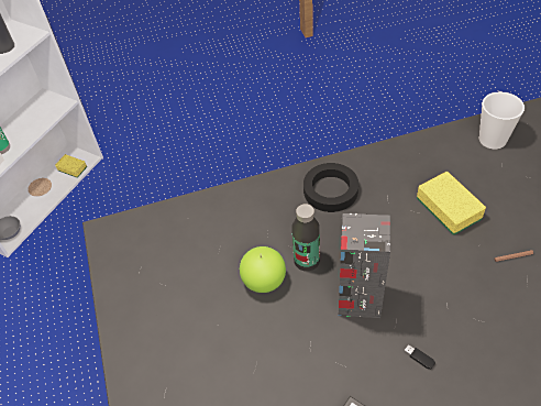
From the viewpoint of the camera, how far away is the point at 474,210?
1.153 metres

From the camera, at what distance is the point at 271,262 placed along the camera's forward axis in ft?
3.500

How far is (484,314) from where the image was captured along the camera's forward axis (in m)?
1.057

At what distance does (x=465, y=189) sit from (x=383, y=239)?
34.7 centimetres

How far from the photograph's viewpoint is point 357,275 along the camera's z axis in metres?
0.967

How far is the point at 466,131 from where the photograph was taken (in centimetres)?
133.8

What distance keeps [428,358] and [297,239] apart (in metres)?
0.294

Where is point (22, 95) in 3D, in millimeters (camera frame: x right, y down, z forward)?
(-859, -373, 2128)

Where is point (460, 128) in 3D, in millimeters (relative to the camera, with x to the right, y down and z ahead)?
(416, -164, 1346)

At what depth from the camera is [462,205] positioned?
116.3 centimetres

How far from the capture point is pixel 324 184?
49.97 inches

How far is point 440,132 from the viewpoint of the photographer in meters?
1.341

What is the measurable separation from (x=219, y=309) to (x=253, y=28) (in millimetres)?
2007
